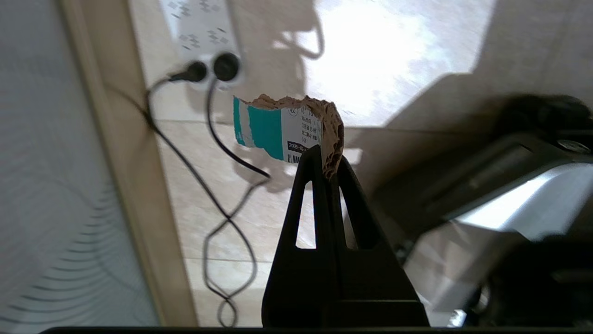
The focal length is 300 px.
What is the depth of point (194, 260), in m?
0.72
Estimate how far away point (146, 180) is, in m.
0.53
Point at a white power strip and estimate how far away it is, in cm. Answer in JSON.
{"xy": [198, 17], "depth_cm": 42.1}
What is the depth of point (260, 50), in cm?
47.2
